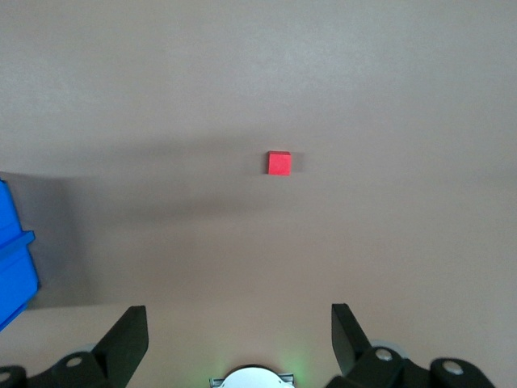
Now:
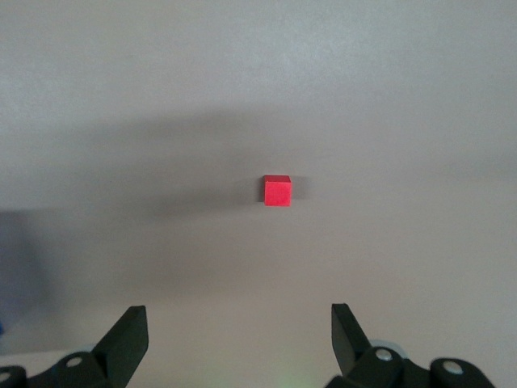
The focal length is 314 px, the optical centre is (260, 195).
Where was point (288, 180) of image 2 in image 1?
[288, 154]
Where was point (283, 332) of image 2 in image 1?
[282, 293]
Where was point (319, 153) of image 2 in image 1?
[314, 133]
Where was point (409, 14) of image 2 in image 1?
[387, 20]
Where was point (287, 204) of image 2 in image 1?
[288, 174]
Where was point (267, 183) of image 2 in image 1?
[270, 155]
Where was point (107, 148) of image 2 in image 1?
[139, 125]
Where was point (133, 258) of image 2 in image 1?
[156, 221]
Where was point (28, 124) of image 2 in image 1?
[76, 105]
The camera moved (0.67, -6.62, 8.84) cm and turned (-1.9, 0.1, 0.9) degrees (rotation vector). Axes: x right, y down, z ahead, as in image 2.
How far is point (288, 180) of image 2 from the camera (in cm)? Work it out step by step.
Match in image 1: (288, 154)
Lens distortion: small
Corrected for the turn = (288, 154) rotated by (1.9, -0.1, -0.9) degrees = (287, 143)
Shift in y = 143 - 180 = -37 px
Pixels from centre = 143 - 195 = -52 px
Depth = (focal length * move down - pixels from centre * move ahead) / shift = (314 * (-6.62) - (-52) * 8.84) / (-37) = (-2078.68 - (-459.68)) / (-37) = -1619 / (-37) = 43.8 cm
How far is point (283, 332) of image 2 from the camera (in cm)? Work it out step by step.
Match in image 1: (282, 293)
Lens distortion: small
Corrected for the turn = (282, 293) rotated by (1.9, -0.1, -0.9) degrees = (283, 281)
Shift in y = 281 - 332 = -51 px
Pixels from centre = 281 - 195 = 86 px
Depth = (focal length * move down - pixels from centre * move ahead) / shift = (314 * (-6.62) - 86 * 8.84) / (-51) = (-2078.68 - 760.24) / (-51) = -2838.92 / (-51) = 55.7 cm
